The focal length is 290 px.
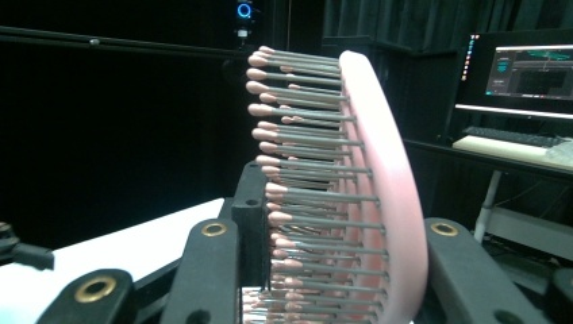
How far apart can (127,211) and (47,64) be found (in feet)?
1.989

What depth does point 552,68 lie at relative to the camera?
1183 mm

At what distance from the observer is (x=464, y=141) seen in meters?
1.178

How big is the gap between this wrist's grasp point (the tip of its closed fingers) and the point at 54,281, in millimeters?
487

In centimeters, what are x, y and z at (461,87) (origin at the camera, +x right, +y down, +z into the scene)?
(83.5, -35.7, 138.9)

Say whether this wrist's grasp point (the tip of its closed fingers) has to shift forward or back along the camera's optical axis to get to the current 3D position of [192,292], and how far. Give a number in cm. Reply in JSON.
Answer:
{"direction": "back", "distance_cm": 6.0}

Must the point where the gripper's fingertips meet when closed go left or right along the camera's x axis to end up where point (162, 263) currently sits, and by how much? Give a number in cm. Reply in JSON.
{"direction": "left", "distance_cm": 20.6}

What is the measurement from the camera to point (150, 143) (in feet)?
4.001

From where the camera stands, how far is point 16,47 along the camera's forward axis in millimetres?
864

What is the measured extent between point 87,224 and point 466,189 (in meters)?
1.727

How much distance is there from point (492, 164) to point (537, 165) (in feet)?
0.362

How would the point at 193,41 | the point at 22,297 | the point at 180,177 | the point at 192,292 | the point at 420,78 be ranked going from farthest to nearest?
the point at 420,78, the point at 180,177, the point at 193,41, the point at 22,297, the point at 192,292

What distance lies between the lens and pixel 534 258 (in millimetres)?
1679

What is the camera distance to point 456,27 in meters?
1.738

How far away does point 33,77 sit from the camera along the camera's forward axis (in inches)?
35.60

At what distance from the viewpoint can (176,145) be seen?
1.300 meters

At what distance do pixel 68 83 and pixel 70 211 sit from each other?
462mm

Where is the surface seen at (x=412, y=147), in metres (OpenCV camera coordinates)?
(0.464, -0.052, 1.071)

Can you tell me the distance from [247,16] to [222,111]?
446 millimetres

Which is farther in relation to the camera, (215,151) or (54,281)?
(215,151)

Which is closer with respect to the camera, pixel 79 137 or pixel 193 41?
pixel 79 137

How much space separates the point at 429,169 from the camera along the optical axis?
5.286ft

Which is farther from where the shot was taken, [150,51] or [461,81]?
[461,81]

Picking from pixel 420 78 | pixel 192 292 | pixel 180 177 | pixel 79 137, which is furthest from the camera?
pixel 420 78

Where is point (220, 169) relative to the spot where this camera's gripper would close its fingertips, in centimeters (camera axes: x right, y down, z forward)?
(-33.8, 3.1, 137.9)

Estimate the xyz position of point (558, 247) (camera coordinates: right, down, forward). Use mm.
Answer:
(1216, 383, 1303)

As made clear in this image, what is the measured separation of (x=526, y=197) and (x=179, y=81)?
66.04 inches
